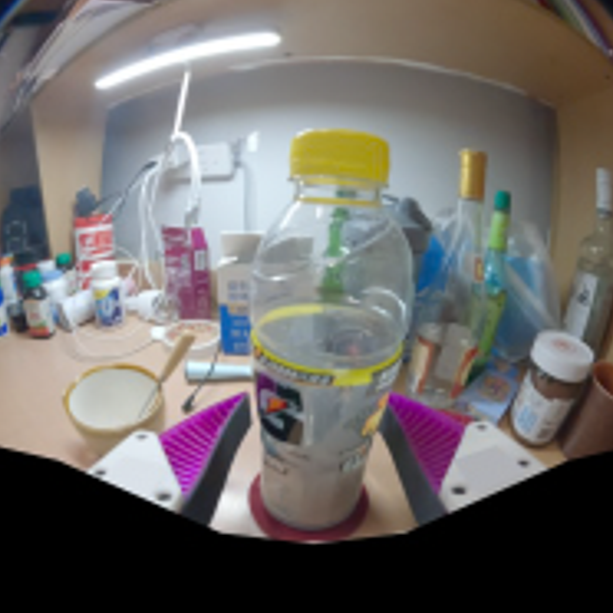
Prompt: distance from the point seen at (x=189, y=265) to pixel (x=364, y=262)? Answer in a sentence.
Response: From the point seen at (x=189, y=265) to pixel (x=364, y=262) it is 40.7 cm.

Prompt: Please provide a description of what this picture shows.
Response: The picture shows a gripper with purple fingers around a clear plastic bottle with a yellow cap, on a cluttered desk with a bowl, various bottles, a jar, boxes and cables beneath a bright tube light.

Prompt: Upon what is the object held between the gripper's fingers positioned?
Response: The clear plastic bottle is positioned on a round, dark red base.

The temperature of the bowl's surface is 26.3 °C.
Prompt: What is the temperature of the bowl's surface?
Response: 26.3 °C

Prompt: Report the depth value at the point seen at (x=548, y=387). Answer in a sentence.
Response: The depth at the point seen at (x=548, y=387) is 19.2 cm.

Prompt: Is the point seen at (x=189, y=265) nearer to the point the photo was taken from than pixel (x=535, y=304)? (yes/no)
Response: no

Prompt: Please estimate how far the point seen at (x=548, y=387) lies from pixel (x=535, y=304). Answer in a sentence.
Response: The vector from the point seen at (x=548, y=387) to pixel (x=535, y=304) has a length of 14.8 cm.

